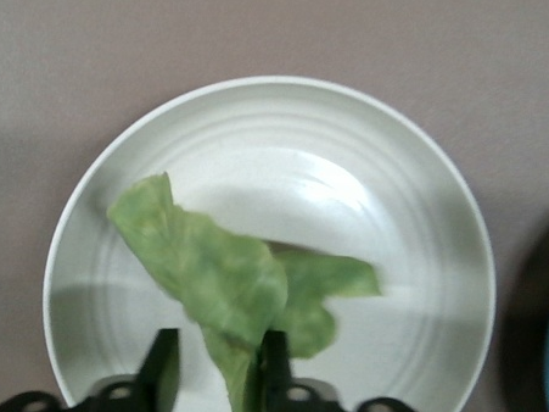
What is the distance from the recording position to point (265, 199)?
0.214m

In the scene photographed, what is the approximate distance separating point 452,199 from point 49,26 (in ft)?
0.639

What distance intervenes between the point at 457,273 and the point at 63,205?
0.599ft

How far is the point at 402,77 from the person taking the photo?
0.226 m

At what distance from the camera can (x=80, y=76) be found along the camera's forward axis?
208 millimetres

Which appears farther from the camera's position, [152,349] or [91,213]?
[91,213]

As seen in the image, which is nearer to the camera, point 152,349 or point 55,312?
point 152,349

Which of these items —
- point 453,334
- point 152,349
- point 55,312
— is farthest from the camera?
point 453,334

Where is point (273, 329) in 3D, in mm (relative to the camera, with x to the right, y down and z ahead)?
(-1, 43, 164)

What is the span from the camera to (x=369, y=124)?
0.205m

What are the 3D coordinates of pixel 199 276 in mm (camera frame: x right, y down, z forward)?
(-25, 23, 156)

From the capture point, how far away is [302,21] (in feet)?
0.713

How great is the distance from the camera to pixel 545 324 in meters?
0.248

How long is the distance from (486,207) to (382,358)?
0.293 ft

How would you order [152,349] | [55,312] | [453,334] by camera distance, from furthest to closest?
[453,334], [55,312], [152,349]

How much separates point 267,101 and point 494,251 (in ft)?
0.448

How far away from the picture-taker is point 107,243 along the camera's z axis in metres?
0.204

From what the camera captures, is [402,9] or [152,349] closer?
[152,349]

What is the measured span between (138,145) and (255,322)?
8.9cm

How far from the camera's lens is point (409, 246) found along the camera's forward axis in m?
0.221

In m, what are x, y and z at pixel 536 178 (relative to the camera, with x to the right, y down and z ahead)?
(0.130, -0.014, 0.239)

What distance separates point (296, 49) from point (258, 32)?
1.9 centimetres

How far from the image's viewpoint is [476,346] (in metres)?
0.218
